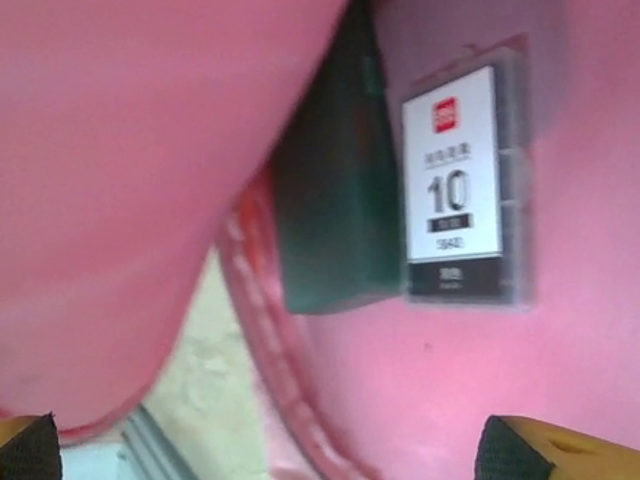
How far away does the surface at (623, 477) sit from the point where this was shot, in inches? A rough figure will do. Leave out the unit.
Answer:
3
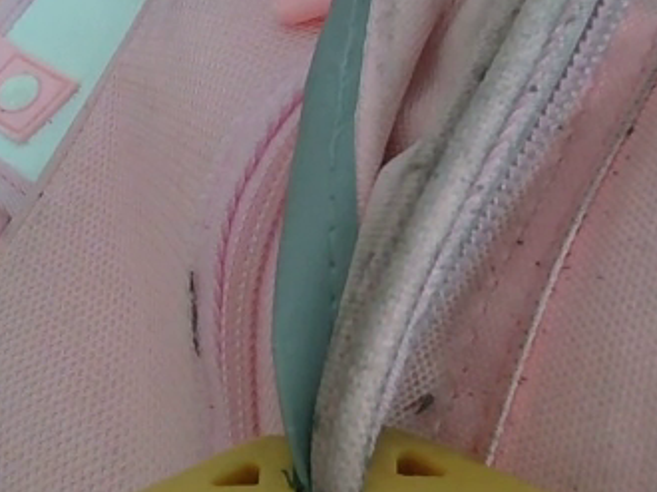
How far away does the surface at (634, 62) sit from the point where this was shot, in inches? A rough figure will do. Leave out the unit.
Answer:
4
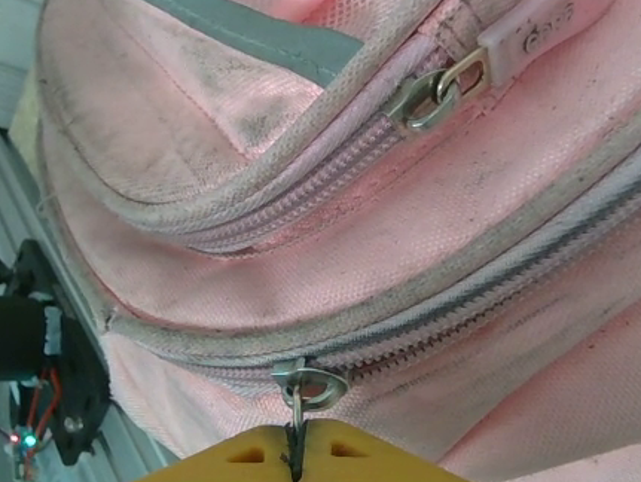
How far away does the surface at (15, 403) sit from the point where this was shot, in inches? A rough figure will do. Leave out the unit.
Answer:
17
